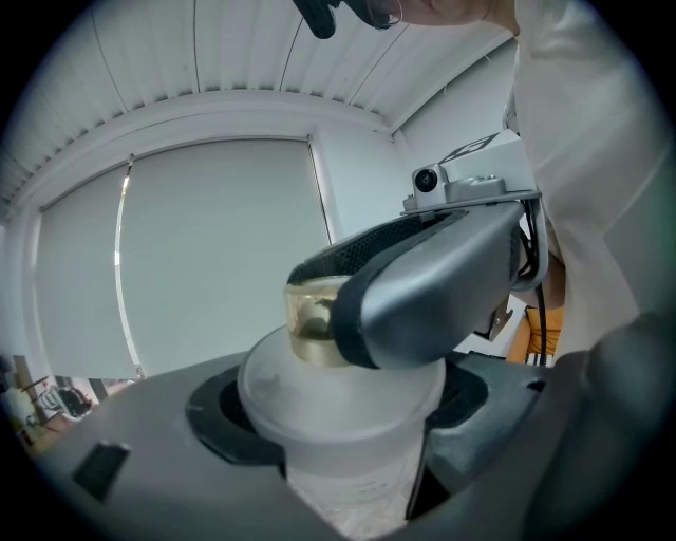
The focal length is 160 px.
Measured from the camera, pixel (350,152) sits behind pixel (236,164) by 254 mm.
